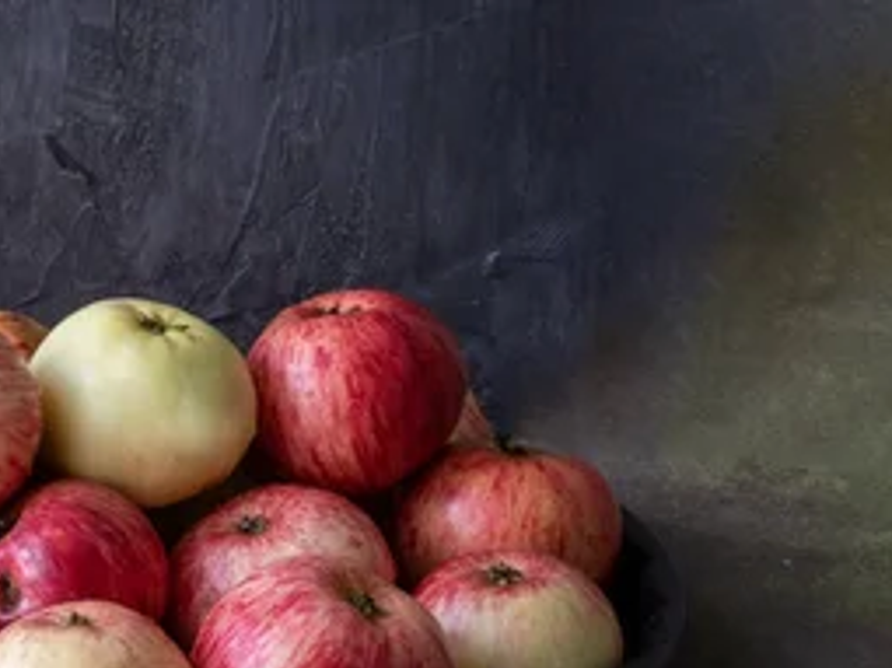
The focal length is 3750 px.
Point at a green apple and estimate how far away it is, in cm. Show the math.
Position in the image: (145, 400)
Edges: (33, 354), (250, 442)
Apparent size = √((250 - 33)² + (442 - 354)²) = 234 px
Actual size ≈ 6.4 cm
Distance = focal length · actual size / apparent size = 3750 · 6.4 / 234 = 102.6 cm
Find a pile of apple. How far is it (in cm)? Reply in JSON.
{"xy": [138, 585], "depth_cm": 100.6}
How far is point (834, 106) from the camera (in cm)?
129.4
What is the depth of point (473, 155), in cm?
129.0
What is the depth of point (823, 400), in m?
1.309
